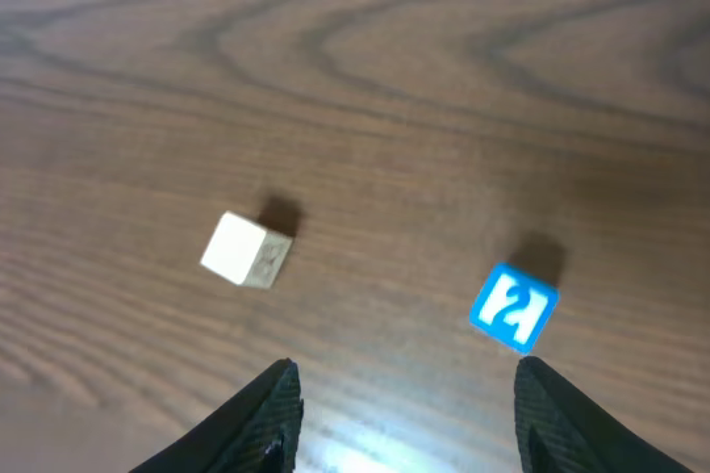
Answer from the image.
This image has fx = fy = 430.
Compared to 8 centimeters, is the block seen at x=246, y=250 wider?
no
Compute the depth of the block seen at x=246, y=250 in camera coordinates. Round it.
Roughly 9 inches from the viewpoint.
